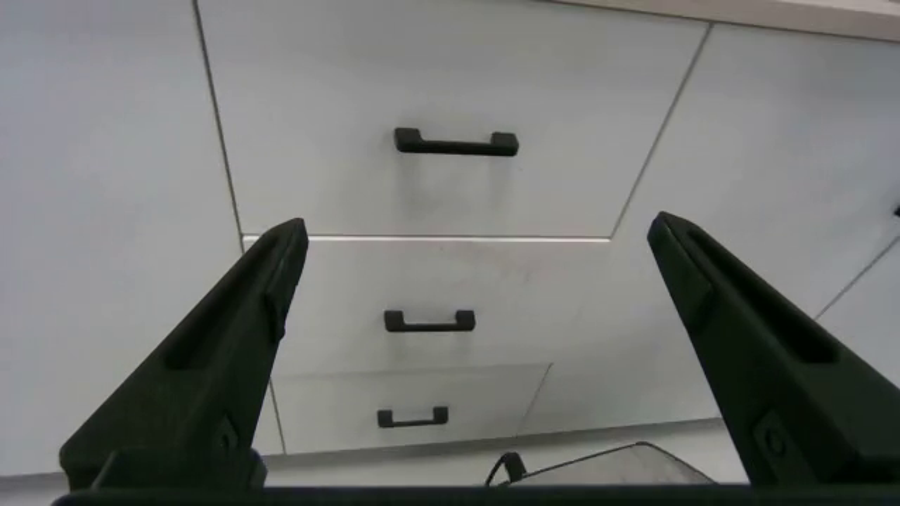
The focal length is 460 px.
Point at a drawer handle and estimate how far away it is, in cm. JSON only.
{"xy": [411, 142], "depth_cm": 36.0}
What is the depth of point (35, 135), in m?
0.323
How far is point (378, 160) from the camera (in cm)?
38.4
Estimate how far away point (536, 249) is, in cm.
48.5
